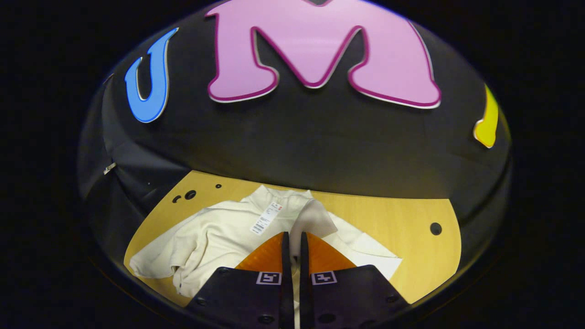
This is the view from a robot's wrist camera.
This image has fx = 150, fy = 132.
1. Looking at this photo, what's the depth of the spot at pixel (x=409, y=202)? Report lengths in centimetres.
Close to 34.9 centimetres.
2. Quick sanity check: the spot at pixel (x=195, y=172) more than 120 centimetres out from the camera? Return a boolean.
false
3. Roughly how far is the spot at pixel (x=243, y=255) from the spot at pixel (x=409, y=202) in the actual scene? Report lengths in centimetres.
49.9 centimetres
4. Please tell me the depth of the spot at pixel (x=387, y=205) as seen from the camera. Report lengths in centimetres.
It's about 35.9 centimetres away.
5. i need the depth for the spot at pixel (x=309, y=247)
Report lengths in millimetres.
Roughly 101 millimetres.
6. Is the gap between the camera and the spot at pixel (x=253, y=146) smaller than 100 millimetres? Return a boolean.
false
